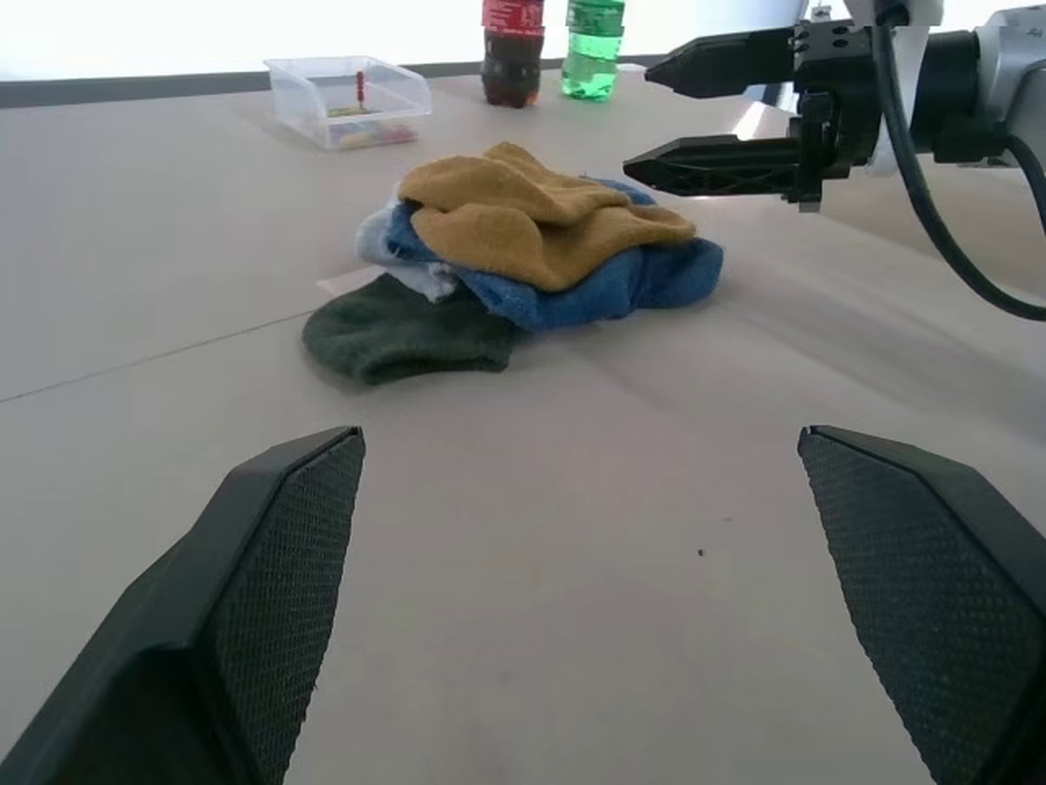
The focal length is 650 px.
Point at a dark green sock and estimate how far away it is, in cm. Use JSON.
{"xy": [379, 334], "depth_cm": 30.2}
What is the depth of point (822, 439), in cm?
9.4
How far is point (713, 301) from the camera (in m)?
0.379
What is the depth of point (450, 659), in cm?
18.7
